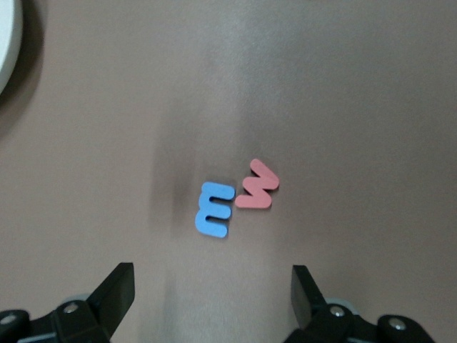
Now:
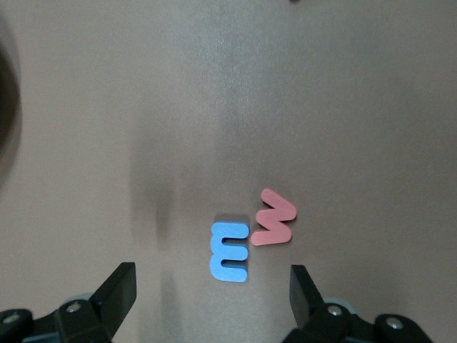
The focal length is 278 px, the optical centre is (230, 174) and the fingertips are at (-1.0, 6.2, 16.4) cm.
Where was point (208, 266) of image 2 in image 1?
[194, 220]
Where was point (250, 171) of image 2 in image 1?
[244, 141]
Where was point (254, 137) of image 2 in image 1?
[252, 112]
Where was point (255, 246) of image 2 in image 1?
[238, 208]
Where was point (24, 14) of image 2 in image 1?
out of view
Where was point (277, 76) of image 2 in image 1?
[281, 61]
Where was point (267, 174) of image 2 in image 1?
[258, 147]
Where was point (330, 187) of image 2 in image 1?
[312, 167]
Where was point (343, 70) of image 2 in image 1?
[340, 64]
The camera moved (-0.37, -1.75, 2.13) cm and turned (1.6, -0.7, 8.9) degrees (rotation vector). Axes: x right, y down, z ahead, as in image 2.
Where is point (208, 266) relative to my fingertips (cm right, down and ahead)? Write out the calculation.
Same point in image 1: (194, 220)
Lens distortion: small
With the camera's turn undone = (194, 220) rotated by (-1.6, 0.7, -8.9) degrees = (205, 233)
Disparity in y = 233 - 266 = -33 px
Pixels from centre = 233 - 174 = 59 px
Depth = (focal length * move down - pixels from centre * move ahead) / disparity = (278 * (-1.75) - 59 * 2.13) / (-33) = (-486.5 - 125.67) / (-33) = -612.17 / (-33) = 18.6 cm
Right of the camera = (x - centre x) * depth / focal length = (208 - 230) * 18.6 / 278 = -1.5 cm
Down from the camera = (y - centre y) * depth / focal length = (266 - 174) * 18.6 / 278 = 6.2 cm
Offset = (right, down, depth) - fingertips = (-1.5, 6.2, 18.6) - (-1.0, 6.2, 16.4) = (-0.5, 0.0, 2.2) cm
Between the fingers? no
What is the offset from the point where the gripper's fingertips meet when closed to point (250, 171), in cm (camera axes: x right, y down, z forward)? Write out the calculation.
Same point in image 1: (244, 141)
Lens distortion: small
With the camera's turn undone = (244, 141) rotated by (-1.6, 0.7, -8.9) degrees = (243, 147)
Disparity in y = 147 - 171 = -24 px
Pixels from centre = 147 - 174 = -27 px
Depth = (focal length * move down - pixels from centre * move ahead) / disparity = (278 * (-1.75) - (-27) * 2.13) / (-24) = (-486.5 - (-57.51)) / (-24) = -428.99 / (-24) = 17.9 cm
Right of the camera = (x - centre x) * depth / focal length = (250 - 230) * 17.9 / 278 = 1.3 cm
Down from the camera = (y - centre y) * depth / focal length = (171 - 174) * 17.9 / 278 = -0.2 cm
Offset = (right, down, depth) - fingertips = (1.3, -0.2, 17.9) - (-1.0, 6.2, 16.4) = (2.3, -6.4, 1.5) cm
Between the fingers? no
